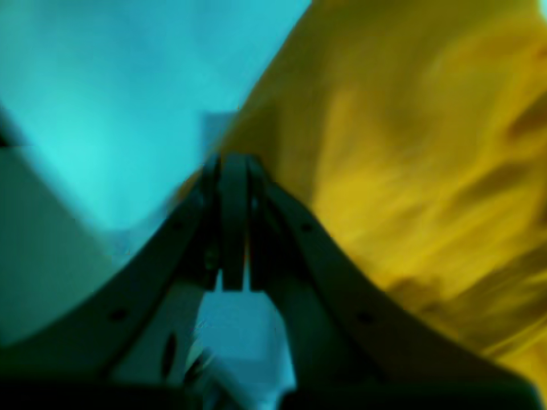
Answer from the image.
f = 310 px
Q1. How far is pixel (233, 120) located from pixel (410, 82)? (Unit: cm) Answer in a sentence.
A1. Pixel (410, 82) lies at a distance from pixel (233, 120) of about 8.1 cm.

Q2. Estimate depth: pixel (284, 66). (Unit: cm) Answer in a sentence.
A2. Pixel (284, 66) appears at a camera distance of 14.6 cm.

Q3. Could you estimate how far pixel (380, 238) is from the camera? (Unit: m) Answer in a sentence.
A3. The range from the camera to pixel (380, 238) is 0.154 m.

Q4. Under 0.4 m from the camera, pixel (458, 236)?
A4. yep

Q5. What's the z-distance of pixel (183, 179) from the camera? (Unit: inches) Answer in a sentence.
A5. Looking through the camera, pixel (183, 179) is about 6.7 in away.

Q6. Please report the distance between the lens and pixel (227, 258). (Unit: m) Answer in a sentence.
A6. From the viewpoint of this photo, pixel (227, 258) is 0.092 m away.

